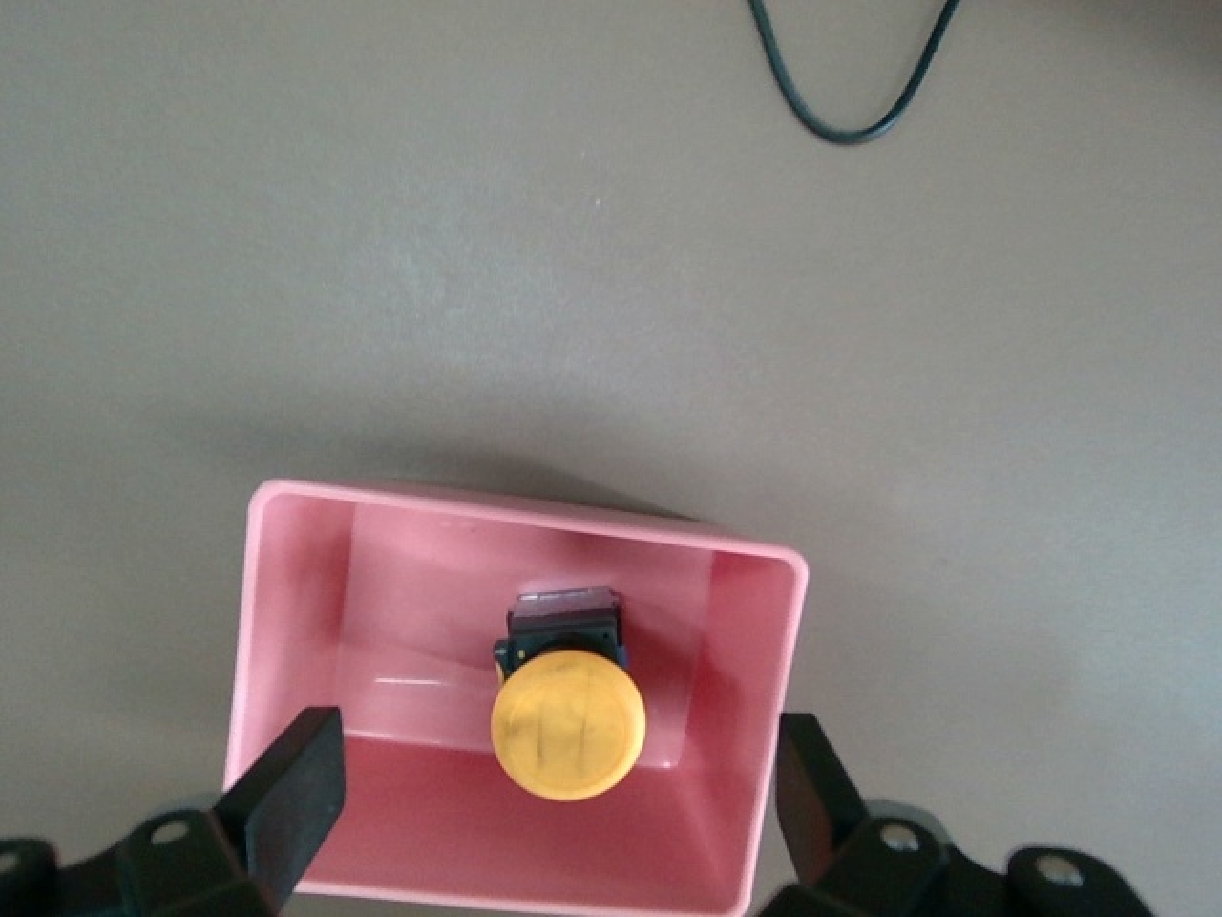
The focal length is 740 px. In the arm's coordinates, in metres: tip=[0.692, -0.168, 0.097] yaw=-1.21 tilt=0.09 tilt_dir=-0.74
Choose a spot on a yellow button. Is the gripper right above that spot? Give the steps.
Yellow button: at (569, 707)
Spot straight below the gripper: (565, 697)
Offset right in the picture ≈ 0.001 m
Offset up in the picture ≈ -0.003 m
Picture right, in the arm's axes = (cos(yaw), sin(yaw)) = (cos(-1.21), sin(-1.21)) = (0.353, -0.936)
Picture up, in the arm's axes = (-sin(yaw), cos(yaw)) = (0.936, 0.353)
Move = offset right * picture right + offset up * picture up = 0.001 * (0.353, -0.936) + (-0.003) * (0.936, 0.353) = (-0.002, -0.002) m
New position = tip + move = (0.692, -0.168) + (-0.002, -0.002) = (0.690, -0.170) m
Distance to move = sqrt((-0.002)^2 + (-0.002)^2) = 0.003 m
Lined up (within 0.02 m)? 0.003 < 0.02, so yes
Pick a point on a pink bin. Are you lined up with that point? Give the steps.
Pink bin: at (379, 591)
Spot straight below the gripper: (565, 697)
Offset right in the picture ≈ -0.062 m
Offset up in the picture ≈ 0.009 m
Picture right, in the arm's axes = (cos(yaw), sin(yaw)) = (cos(-1.21), sin(-1.21)) = (0.353, -0.936)
Picture up, in the arm's axes = (-sin(yaw), cos(yaw)) = (0.936, 0.353)
Move = offset right * picture right + offset up * picture up = -0.062 * (0.353, -0.936) + 0.009 * (0.936, 0.353) = (-0.013, 0.061) m
New position = tip + move = (0.692, -0.168) + (-0.013, 0.061) = (0.679, -0.107) m
Distance to move = sqrt((-0.013)^2 + 0.061^2) = 0.062 m
Lined up (within 0.02 m)? 0.062 >= 0.02, so no
